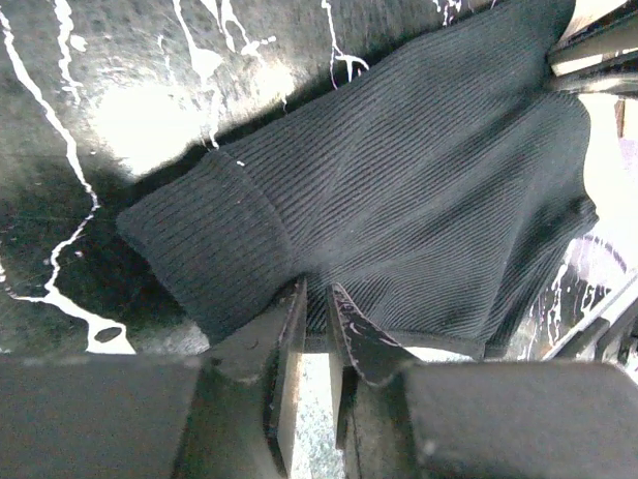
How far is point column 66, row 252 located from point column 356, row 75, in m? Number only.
0.107
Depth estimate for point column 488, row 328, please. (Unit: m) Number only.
0.230
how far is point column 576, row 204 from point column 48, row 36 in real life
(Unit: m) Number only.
0.272
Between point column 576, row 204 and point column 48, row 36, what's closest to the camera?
point column 48, row 36
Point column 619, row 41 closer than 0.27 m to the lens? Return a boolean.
True
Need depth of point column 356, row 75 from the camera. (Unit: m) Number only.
0.142
